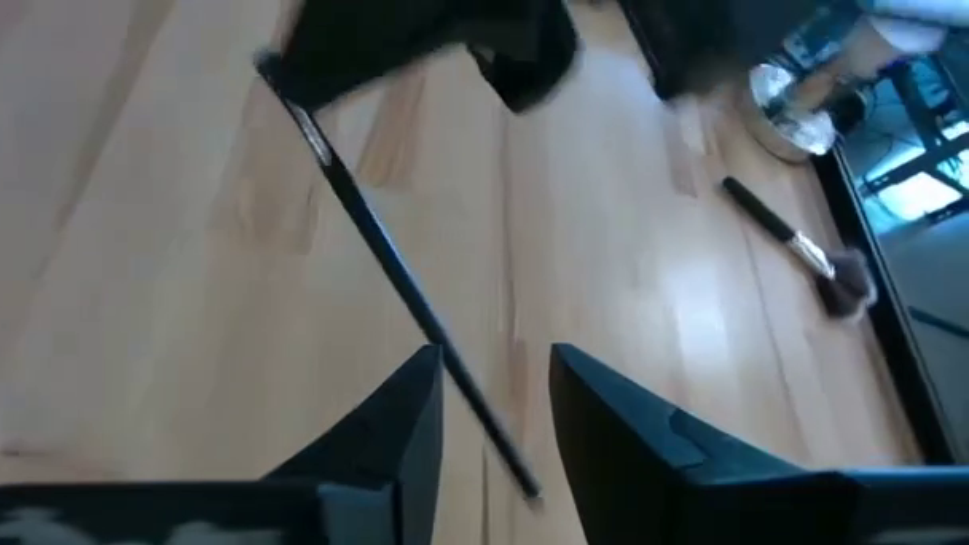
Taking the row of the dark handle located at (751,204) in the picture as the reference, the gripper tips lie below it.
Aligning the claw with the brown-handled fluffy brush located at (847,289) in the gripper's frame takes 29.5 centimetres right and 9.0 centimetres down.
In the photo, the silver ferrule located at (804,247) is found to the right of the gripper.
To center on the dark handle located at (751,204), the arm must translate right.
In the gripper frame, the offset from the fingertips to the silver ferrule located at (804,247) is 26.4 centimetres right, 6.1 centimetres down and 29.4 centimetres forward.
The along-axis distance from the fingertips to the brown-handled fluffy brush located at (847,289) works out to 27.9 centimetres.
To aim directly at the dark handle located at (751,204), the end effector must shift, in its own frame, down.
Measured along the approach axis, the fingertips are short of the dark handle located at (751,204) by 30.3 centimetres.
